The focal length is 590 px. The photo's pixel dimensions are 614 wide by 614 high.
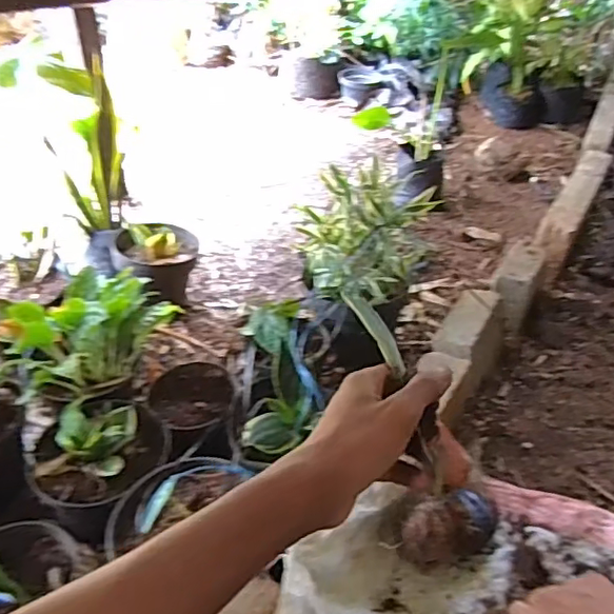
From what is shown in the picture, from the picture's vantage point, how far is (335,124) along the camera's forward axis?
239.4 centimetres

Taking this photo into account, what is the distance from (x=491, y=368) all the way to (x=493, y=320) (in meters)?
0.094

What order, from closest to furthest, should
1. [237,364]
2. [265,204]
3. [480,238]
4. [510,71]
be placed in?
[237,364] < [480,238] < [265,204] < [510,71]

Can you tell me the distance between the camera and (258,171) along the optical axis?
2.280 m

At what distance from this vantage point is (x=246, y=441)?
0.827 metres

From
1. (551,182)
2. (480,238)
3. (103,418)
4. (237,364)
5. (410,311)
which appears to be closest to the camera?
(103,418)

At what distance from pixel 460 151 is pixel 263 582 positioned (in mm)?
1734

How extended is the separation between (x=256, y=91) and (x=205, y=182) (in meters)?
0.790

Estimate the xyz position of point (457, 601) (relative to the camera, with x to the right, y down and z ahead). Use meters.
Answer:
(0.194, 0.374, 0.779)

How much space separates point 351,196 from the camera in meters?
1.094

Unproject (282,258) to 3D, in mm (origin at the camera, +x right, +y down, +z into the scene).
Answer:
(-60, -127, 1537)

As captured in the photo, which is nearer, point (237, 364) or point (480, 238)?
point (237, 364)

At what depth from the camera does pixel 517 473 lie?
96.3cm

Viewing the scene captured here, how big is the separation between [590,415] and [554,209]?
588 millimetres

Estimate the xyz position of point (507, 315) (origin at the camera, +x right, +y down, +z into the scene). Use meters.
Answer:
(0.427, 0.018, 1.240)

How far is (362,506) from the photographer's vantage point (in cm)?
79.2

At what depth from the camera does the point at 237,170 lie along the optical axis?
229.9 centimetres

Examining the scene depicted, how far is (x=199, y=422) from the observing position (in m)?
0.947

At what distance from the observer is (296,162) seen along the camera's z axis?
2269mm

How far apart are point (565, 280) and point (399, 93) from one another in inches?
50.33

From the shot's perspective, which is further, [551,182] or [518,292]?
[551,182]

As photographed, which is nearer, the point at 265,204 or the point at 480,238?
the point at 480,238

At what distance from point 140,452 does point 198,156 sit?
5.710 ft
